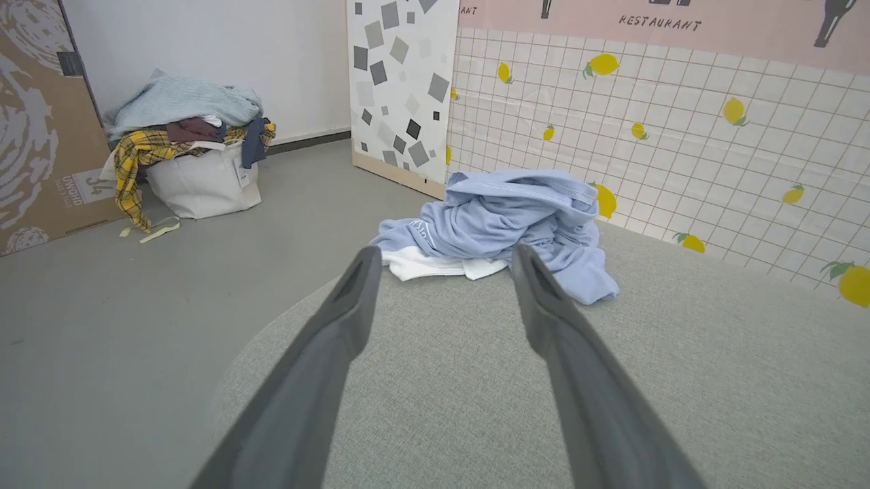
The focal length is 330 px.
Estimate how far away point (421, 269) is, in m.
0.353
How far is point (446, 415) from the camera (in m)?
0.236
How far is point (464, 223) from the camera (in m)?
0.367
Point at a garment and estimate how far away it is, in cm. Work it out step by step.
Pixel: (177, 97)
Edge pixels: (111, 111), (255, 95)
Span in the image = √((255 - 111)² + (111 - 95)²) = 145 px
Actual span ≈ 45.6 cm
Distance = focal length · actual span / span in the image = 330 · 45.6 / 145 = 103.8 cm
